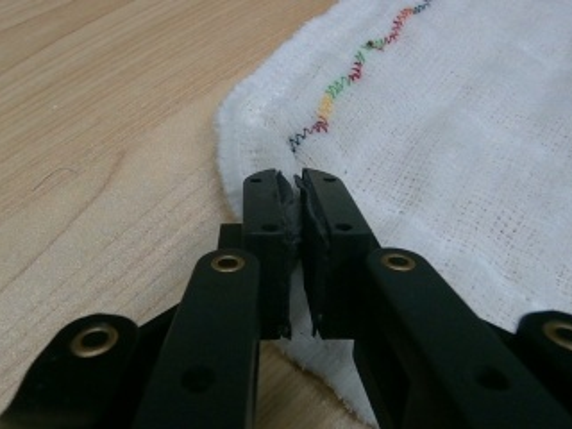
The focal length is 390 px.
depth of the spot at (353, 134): 13.2 cm
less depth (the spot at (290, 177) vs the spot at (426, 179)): the spot at (290, 177)
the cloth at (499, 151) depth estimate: 13.9 cm
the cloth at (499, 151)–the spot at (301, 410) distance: 10.9 cm
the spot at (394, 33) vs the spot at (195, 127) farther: the spot at (394, 33)
